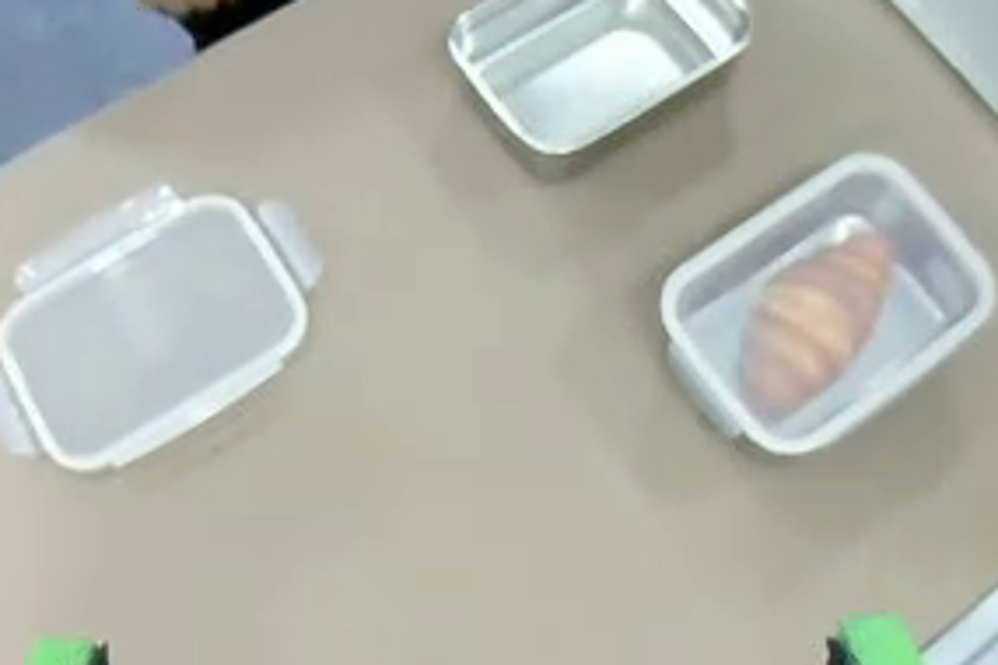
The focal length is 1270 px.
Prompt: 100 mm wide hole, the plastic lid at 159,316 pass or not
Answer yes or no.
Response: No.

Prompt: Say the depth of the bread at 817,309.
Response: Approx. 770 mm.

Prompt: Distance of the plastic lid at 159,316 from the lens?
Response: Approx. 793 mm.

